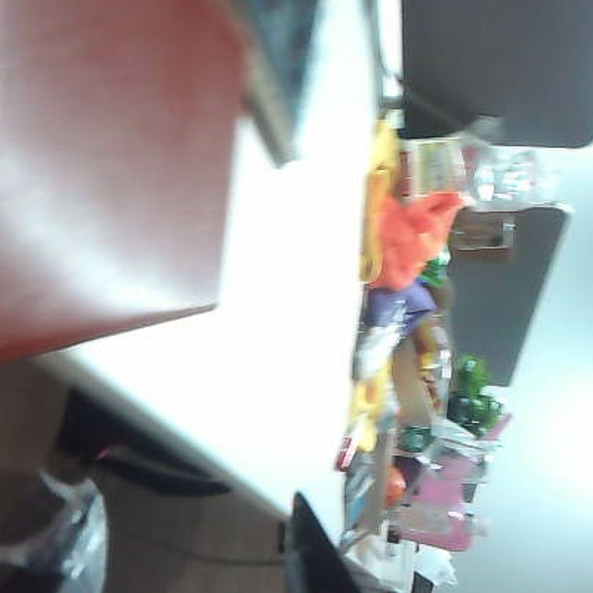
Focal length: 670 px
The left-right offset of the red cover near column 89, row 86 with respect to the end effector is 1.8 in to the left.
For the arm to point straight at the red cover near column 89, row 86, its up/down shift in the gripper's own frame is 0.8 in up.
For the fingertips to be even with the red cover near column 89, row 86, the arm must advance 5.9 in.
